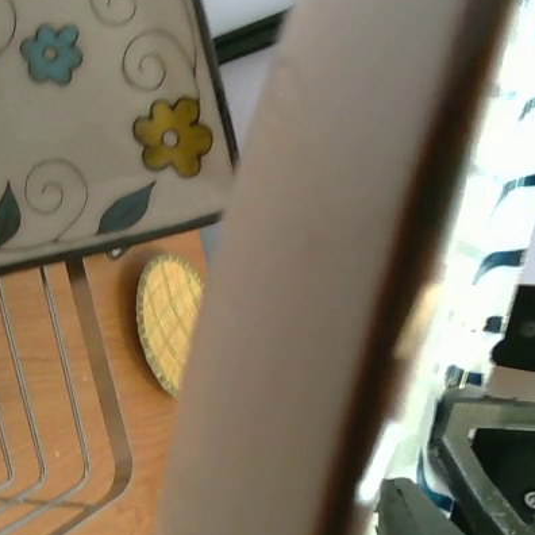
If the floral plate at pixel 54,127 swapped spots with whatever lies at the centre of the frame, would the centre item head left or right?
left
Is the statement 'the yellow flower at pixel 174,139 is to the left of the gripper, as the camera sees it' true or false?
true
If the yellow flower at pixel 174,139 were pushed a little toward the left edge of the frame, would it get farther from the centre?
yes
